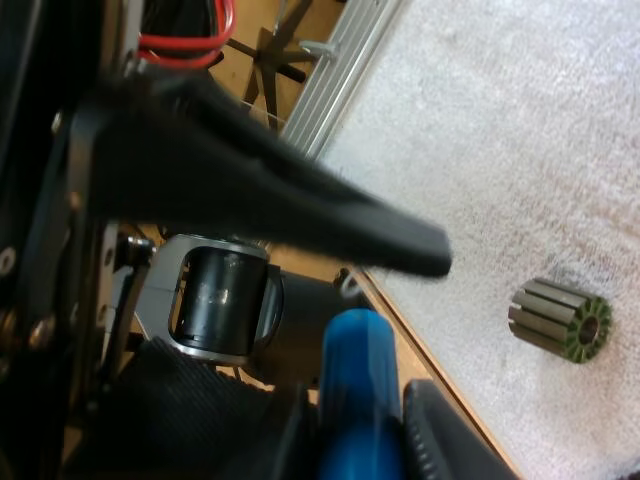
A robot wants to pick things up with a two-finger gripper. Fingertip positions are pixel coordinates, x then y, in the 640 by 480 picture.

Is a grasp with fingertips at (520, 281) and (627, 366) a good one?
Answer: Yes

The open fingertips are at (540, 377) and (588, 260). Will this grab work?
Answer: Yes

